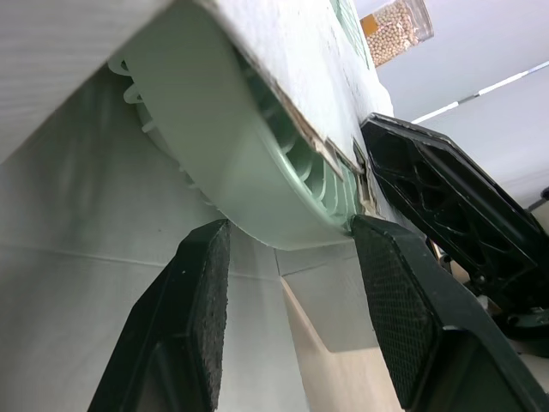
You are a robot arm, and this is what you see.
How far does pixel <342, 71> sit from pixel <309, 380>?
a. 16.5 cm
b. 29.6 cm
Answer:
a
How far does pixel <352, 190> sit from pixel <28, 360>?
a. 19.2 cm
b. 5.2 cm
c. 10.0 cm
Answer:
c
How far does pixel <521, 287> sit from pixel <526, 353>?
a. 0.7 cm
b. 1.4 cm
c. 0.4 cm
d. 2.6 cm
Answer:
d
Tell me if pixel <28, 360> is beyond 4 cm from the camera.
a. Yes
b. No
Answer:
a
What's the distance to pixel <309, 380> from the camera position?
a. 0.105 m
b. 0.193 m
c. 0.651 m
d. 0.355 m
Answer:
b
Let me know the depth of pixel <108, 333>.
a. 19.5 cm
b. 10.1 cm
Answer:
b
